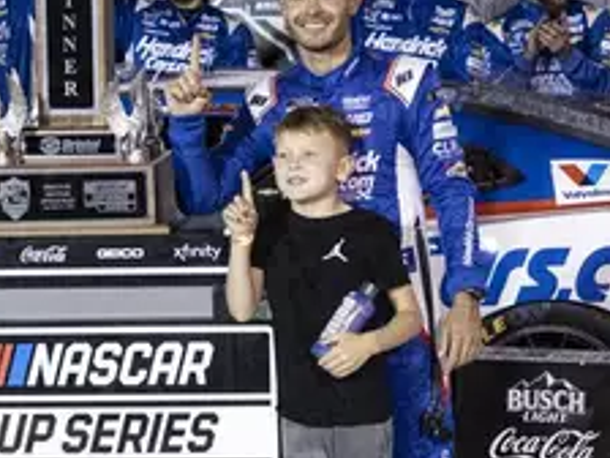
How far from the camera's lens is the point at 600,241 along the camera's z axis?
6602mm

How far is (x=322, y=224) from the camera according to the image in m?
4.59

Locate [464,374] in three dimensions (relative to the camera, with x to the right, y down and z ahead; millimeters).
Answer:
(435, 400, 5681)

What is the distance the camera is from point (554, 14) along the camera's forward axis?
9428 millimetres

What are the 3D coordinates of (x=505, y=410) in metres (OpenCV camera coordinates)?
(0.54, 0.49, 5.67)

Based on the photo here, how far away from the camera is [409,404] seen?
4.69 metres

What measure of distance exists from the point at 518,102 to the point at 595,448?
142 centimetres

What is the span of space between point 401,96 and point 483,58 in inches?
181

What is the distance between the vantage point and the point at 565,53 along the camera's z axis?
30.8ft

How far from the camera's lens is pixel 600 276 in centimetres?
661

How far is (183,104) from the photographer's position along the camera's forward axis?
4655mm

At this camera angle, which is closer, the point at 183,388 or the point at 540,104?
the point at 183,388

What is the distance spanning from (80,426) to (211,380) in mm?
328

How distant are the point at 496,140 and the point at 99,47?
1.78m

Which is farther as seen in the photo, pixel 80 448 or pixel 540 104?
pixel 540 104

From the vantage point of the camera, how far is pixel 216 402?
4.73 m

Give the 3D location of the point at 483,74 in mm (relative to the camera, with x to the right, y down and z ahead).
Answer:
(783, -678, 9078)

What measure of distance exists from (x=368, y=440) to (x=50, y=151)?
1145 mm

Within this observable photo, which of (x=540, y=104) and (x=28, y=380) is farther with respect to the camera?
(x=540, y=104)

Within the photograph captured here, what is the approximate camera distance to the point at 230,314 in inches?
187

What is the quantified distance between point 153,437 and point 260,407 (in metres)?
0.26
